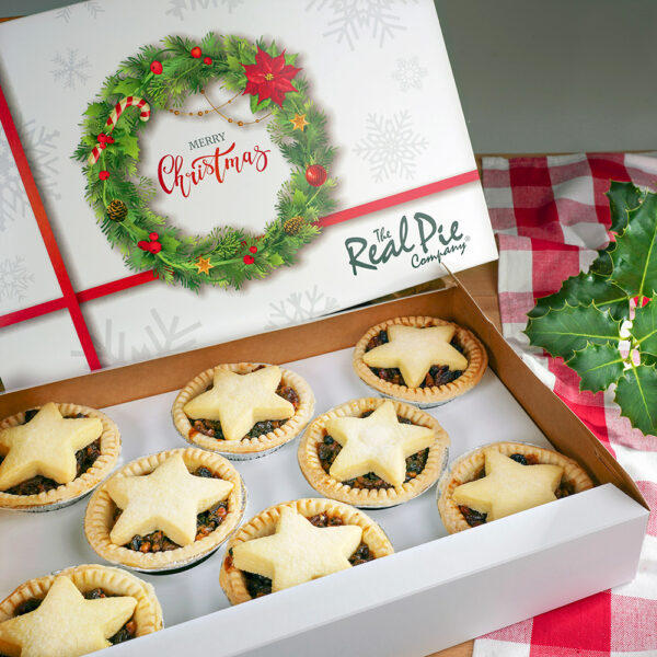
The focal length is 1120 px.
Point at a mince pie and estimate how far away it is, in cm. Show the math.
Pixel: (298, 548)
Endpoints: (221, 569), (375, 523)
Span in pixels = sqrt((375 - 221)**2 + (569 - 523)**2) = 161 px
True span ~ 7.0 cm
Distance = focal length * true span / span in pixels = 1120 * 7.0 / 161 = 48.7 cm
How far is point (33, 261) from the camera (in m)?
0.549
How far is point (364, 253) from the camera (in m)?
0.590
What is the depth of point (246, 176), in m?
0.569
